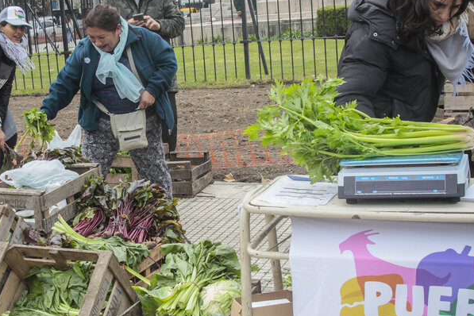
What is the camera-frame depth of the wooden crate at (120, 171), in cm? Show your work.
Edge pixels: (105, 178), (139, 178)
Physical size parallel to the image plane ~ 32.3 cm
Size in the image = 139 - 105 = 34 px
Focal length ~ 660 px
Depth = focal length * physical size / size in the image = 660 * 32.3 / 34 = 627.0 cm
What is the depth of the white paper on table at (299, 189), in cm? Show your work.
Edge pixels: (258, 195), (336, 195)
Physical size parallel to the image plane ~ 31.9 cm
Size in the image = 336 - 258 = 78 px
Depth = focal length * physical size / size in the image = 660 * 31.9 / 78 = 269.9 cm
